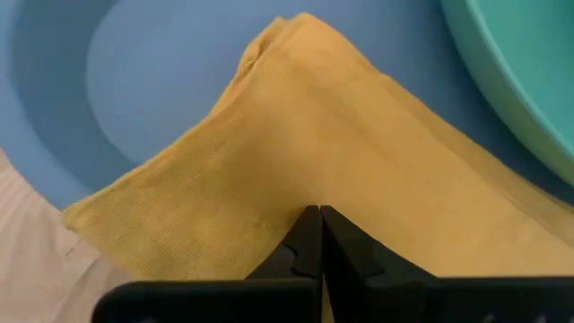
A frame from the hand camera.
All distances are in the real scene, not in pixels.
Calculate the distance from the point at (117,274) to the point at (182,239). ~0.031 meters
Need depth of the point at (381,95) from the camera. ~0.114 meters
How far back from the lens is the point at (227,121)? ~0.103 meters
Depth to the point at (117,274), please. ~0.102 meters
